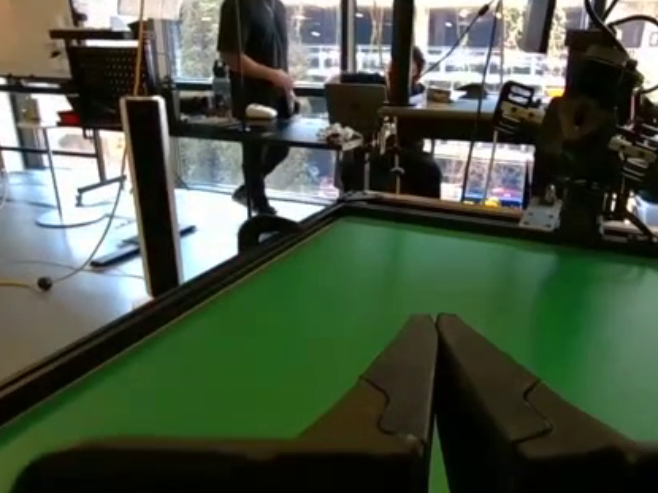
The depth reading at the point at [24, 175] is 4.27 m.
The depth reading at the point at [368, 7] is 3.10 m.
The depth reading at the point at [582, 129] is 0.50 m.
